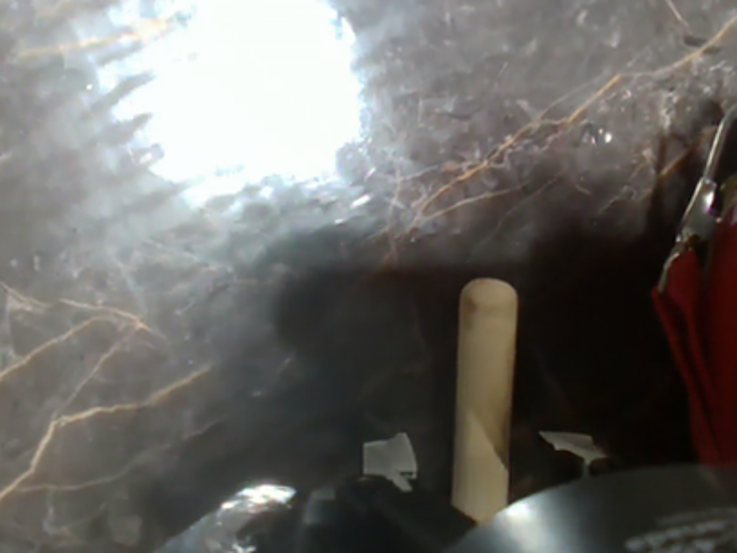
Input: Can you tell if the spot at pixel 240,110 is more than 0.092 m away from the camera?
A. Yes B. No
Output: A
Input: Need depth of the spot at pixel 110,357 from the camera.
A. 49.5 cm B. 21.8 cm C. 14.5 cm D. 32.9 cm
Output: B
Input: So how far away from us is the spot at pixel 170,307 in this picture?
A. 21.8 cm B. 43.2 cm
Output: A
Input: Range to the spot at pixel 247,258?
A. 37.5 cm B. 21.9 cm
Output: B
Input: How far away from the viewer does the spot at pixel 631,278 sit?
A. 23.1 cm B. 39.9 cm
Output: A
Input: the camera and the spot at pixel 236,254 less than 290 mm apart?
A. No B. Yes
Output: B
